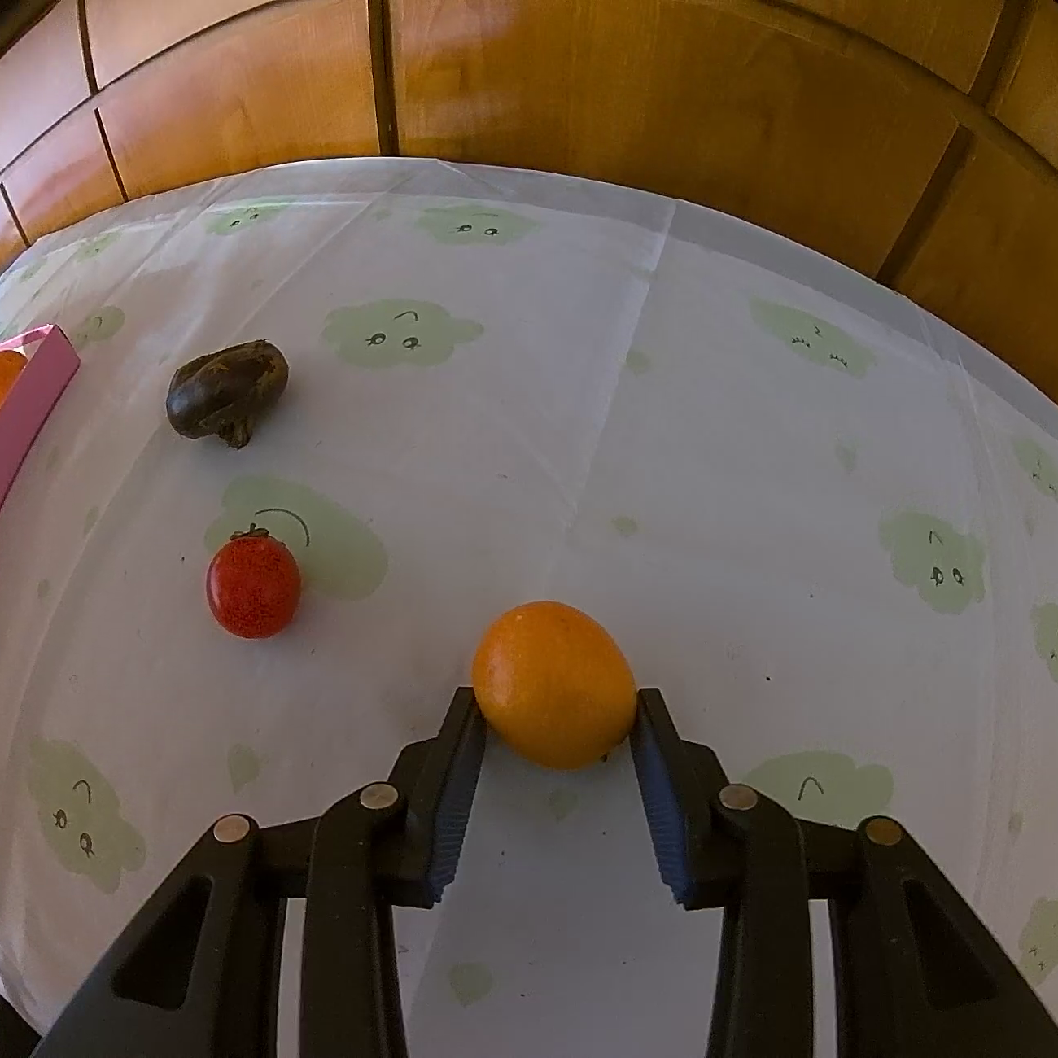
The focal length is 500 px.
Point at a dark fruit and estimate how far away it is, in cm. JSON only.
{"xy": [221, 391], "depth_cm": 12.6}
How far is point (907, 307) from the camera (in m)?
0.238
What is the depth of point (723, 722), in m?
0.129
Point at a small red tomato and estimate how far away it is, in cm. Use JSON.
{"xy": [252, 578], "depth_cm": 11.2}
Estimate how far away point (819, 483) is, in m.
0.166
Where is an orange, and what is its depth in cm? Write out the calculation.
Pixel: (551, 677)
Opposite edges: (493, 623), (615, 745)
Apparent size = sqrt((615 - 493)**2 + (745 - 623)**2) = 173 px
Actual size ~ 4.0 cm
Depth = focal length * actual size / apparent size = 500 * 4.0 / 173 = 11.6 cm
